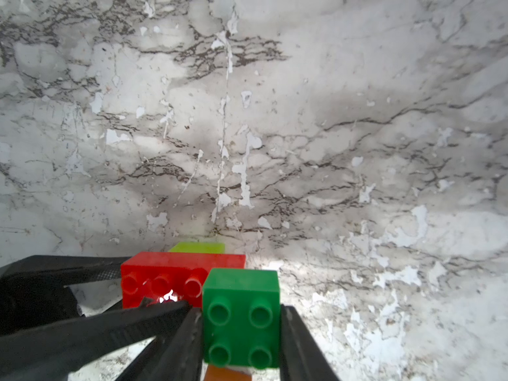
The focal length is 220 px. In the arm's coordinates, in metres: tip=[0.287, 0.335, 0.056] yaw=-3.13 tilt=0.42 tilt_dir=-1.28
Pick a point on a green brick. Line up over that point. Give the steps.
Green brick: at (240, 293)
Spot straight below the gripper: (238, 321)
Gap right in the image ≈ 0.002 m
Gap up in the image ≈ 0.017 m
Image right, in the arm's axes = (cos(yaw), sin(yaw)) = (cos(-3.13), sin(-3.13)) = (-1.000, -0.012)
Image up, in the arm's axes = (-sin(yaw), cos(yaw)) = (0.012, -1.000)
Move = gap right × image right + gap up × image up = 0.002 × (-1.000, -0.012) + 0.017 × (0.012, -1.000) = (-0.002, -0.017) m
Target = tip + move = (0.287, 0.335) + (-0.002, -0.017) = (0.285, 0.318) m
Length of the move = √((-0.002)² + (-0.017)²) = 0.017 m
Lined up to begin with (within 0.02 m)? 0.017 < 0.02, so yes
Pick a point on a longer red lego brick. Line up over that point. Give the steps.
Longer red lego brick: at (155, 273)
Spot straight below the gripper: (238, 321)
Gap right in the image ≈ -0.042 m
Gap up in the image ≈ 0.013 m
Image right, in the arm's axes = (cos(yaw), sin(yaw)) = (cos(-3.13), sin(-3.13)) = (-1.000, -0.012)
Image up, in the arm's axes = (-sin(yaw), cos(yaw)) = (0.012, -1.000)
Move = gap right × image right + gap up × image up = -0.042 × (-1.000, -0.012) + 0.013 × (0.012, -1.000) = (0.042, -0.012) m
Target = tip + move = (0.287, 0.335) + (0.042, -0.012) = (0.329, 0.323) m
Length of the move = √(0.042² + (-0.012)²) = 0.044 m
Lined up to begin with (within 0.02 m)? 0.044 ≥ 0.02, so no
